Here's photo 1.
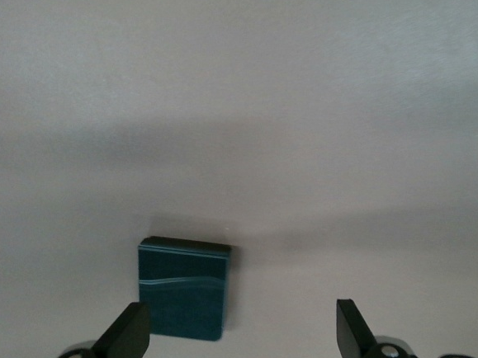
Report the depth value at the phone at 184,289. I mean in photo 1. 25.1 centimetres
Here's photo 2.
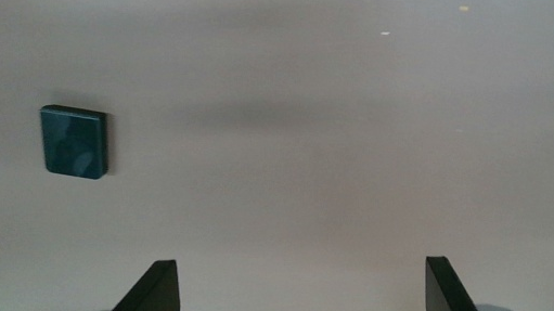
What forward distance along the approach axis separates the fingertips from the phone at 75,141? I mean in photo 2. 33.0 centimetres
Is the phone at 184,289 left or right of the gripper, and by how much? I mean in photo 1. left by 5.1 centimetres
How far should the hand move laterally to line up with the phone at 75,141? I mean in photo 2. left by 28.6 centimetres
